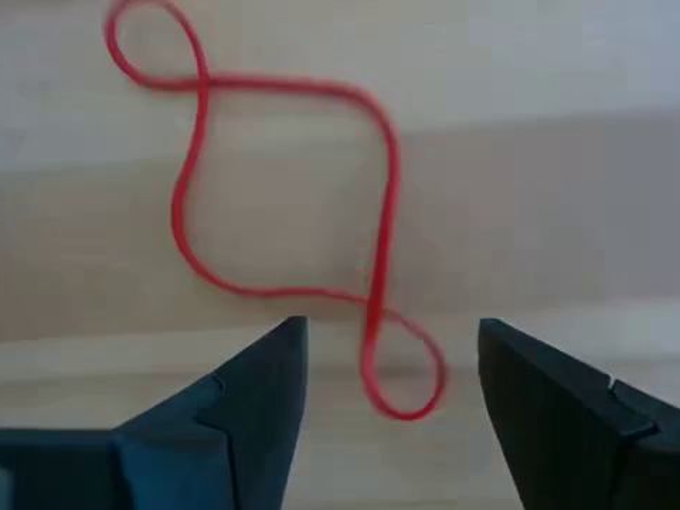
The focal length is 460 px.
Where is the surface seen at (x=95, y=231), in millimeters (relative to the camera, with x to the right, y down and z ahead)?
(-67, -6, 125)

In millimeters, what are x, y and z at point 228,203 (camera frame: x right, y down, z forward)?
(-30, -14, 122)

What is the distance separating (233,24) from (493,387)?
113 mm

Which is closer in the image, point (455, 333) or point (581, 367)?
point (581, 367)

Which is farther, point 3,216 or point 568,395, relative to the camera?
point 3,216

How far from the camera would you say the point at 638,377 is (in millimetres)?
110

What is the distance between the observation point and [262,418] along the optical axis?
7.0 cm

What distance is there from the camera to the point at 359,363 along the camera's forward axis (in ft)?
0.382

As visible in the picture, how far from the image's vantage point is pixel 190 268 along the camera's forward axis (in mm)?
122

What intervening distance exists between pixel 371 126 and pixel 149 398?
93mm

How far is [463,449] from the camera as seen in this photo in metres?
0.113

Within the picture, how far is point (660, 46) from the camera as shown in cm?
11.4

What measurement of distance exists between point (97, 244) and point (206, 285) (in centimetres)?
3.3

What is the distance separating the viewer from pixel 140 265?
0.404ft

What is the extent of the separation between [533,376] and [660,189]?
6.7 centimetres

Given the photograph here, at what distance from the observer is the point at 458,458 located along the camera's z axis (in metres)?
0.113

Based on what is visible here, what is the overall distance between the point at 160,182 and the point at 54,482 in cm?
9.9

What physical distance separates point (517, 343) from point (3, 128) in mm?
147

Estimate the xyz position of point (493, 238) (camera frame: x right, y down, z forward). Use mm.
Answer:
(39, -4, 115)

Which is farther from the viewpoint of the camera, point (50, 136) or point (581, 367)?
point (50, 136)

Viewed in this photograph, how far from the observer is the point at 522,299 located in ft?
0.374
